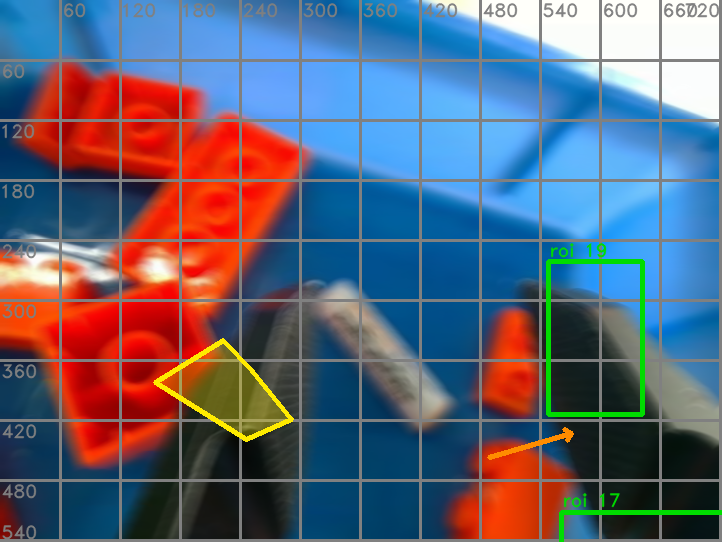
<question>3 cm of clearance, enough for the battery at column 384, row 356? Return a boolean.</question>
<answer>True</answer>
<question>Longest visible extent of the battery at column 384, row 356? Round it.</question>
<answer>Measured along its longest side, the battery at column 384, row 356 is about 5 cm.</answer>
